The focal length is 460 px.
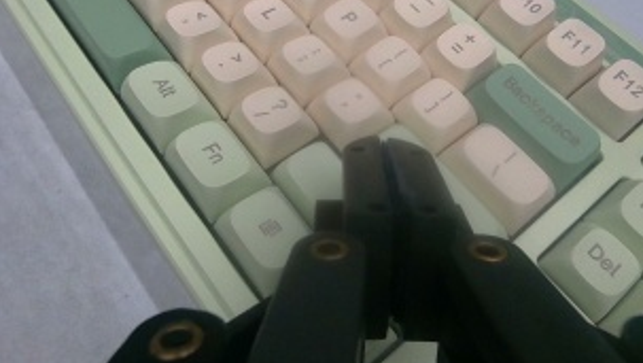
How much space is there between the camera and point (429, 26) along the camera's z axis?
13.1cm

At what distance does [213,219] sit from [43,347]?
5.1 cm

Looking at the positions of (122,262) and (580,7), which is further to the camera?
(580,7)

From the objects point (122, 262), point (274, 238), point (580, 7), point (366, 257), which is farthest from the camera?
point (580, 7)

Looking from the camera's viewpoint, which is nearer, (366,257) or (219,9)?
(366,257)

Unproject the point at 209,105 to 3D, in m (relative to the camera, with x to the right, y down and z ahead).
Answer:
(-0.029, -0.020, 0.119)

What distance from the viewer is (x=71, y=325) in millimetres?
116

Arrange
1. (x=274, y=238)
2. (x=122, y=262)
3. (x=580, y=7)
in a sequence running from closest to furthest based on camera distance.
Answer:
(x=274, y=238) < (x=122, y=262) < (x=580, y=7)

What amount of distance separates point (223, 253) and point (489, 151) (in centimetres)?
7.0

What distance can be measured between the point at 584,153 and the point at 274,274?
0.083 metres

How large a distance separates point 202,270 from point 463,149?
0.229 ft

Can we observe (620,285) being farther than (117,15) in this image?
No

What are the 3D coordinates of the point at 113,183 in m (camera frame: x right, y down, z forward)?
(-0.060, 0.001, 0.134)

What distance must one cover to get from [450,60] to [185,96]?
72mm

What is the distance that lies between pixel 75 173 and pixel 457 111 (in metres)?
0.109

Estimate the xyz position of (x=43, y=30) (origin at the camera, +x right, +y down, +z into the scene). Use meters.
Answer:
(-0.079, -0.043, 0.132)

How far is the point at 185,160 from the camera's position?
4.25 inches

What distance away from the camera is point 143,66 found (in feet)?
0.393

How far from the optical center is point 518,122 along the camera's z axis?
11.8 cm

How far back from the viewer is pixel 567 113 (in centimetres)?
11.8

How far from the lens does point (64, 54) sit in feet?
0.422

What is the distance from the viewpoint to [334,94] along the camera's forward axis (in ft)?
0.392

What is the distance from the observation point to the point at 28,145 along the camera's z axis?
137mm
